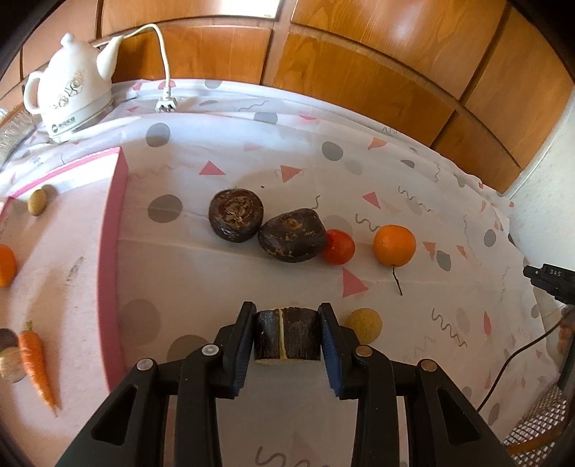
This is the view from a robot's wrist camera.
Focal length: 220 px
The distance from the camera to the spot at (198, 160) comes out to 21 cm.
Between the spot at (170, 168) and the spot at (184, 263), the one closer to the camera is the spot at (184, 263).
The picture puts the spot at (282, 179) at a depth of 22 cm.
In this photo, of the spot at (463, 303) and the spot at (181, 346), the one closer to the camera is the spot at (181, 346).
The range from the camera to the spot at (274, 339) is 9 cm.
